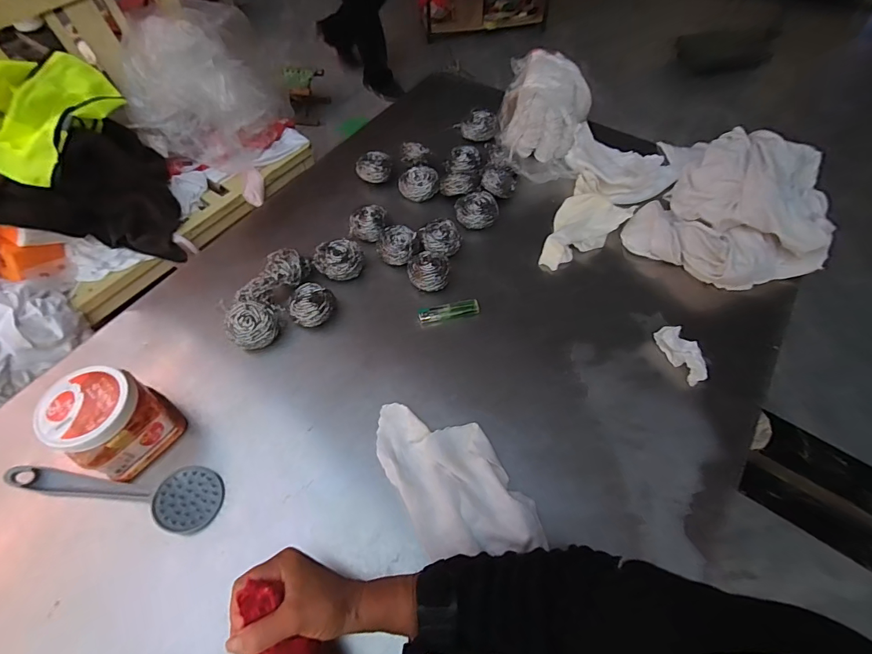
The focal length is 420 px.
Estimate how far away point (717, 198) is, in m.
0.59
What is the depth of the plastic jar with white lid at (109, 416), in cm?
46.7
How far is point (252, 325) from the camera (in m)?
0.54
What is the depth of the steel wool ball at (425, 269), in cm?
61.5
